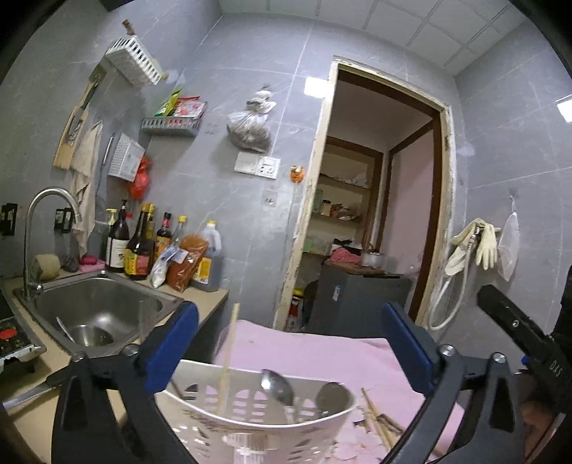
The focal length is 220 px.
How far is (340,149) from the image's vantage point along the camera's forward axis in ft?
6.99

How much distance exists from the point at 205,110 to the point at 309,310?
164.5 centimetres

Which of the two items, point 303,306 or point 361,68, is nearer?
point 361,68

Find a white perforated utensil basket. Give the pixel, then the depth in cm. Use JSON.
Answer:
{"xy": [250, 407], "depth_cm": 18.6}

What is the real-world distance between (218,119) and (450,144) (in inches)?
46.97

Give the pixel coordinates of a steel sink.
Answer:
(97,311)

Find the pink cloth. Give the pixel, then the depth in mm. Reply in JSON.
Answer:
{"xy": [322, 353], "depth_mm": 462}

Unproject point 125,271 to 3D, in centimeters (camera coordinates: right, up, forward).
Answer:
(-57.1, -10.7, 61.4)

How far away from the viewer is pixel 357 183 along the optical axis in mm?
2151

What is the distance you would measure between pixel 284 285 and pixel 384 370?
52.3 centimetres

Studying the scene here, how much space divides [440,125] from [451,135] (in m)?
0.11

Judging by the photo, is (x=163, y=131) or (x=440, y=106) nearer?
(x=163, y=131)

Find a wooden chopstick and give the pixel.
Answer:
(229,357)

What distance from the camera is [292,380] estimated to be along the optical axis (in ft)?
0.63

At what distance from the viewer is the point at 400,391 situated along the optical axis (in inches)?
12.84

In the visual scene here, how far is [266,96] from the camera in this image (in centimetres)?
75.9

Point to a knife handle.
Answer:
(61, 378)

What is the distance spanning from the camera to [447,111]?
0.87m

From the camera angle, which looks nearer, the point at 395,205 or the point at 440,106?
the point at 440,106

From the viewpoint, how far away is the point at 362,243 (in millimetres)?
2113

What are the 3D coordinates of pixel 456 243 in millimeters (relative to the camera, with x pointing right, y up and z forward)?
(794, -12, 807)

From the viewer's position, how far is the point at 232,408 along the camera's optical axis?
0.18 metres
